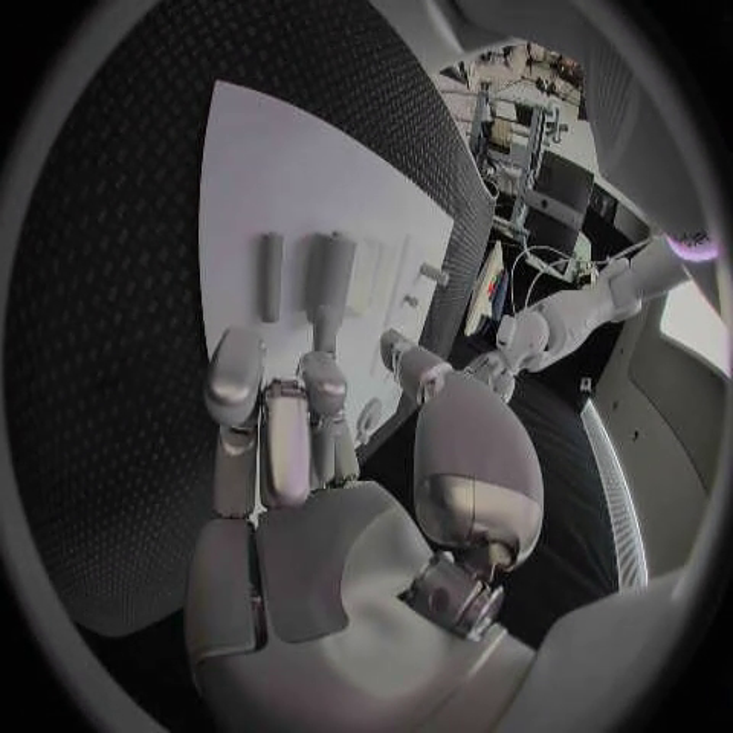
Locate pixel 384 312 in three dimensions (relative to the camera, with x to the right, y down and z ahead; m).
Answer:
(0.030, -0.058, 0.272)

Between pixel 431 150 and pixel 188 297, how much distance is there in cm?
29.4

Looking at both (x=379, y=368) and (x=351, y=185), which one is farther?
(x=379, y=368)

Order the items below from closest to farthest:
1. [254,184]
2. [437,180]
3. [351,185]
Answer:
[254,184] → [351,185] → [437,180]

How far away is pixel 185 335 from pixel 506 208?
2225 mm

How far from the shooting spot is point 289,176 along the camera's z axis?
11.0cm

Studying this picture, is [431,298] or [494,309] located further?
[494,309]

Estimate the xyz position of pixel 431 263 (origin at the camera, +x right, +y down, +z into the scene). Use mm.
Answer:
(117, -138, 317)

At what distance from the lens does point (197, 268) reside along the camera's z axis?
98mm

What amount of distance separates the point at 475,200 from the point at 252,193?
486 millimetres

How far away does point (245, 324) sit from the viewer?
135 mm

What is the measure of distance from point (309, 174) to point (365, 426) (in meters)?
0.324

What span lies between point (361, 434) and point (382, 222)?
0.288m

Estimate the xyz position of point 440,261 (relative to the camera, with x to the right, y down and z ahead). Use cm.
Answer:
(14.7, -15.5, 34.7)

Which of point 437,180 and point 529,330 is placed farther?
point 529,330

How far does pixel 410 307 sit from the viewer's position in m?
0.325

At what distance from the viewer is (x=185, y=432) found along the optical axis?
12.8 cm

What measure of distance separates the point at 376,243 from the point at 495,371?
0.341 m

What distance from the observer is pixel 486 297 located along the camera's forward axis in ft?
4.655

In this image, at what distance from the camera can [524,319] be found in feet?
1.093

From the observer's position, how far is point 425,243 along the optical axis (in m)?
0.277

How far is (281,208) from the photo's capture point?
0.118 meters

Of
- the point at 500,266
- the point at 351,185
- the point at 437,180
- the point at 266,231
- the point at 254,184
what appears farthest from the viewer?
the point at 500,266
